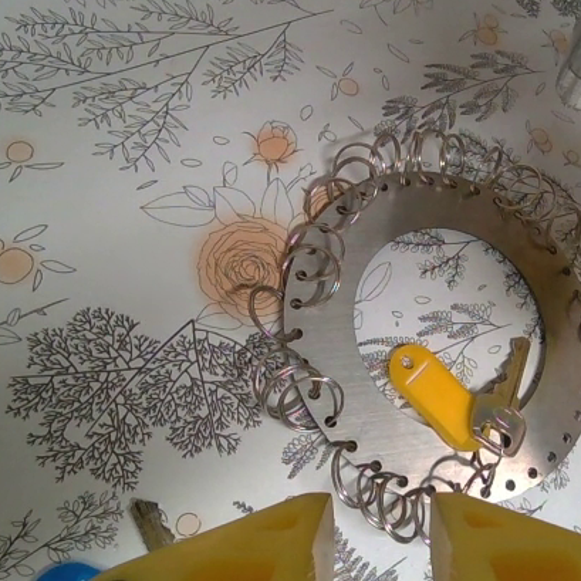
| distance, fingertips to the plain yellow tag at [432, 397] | 0.119 m. |
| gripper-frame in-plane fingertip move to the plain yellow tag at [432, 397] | Right 0.021 m and down 0.049 m. |
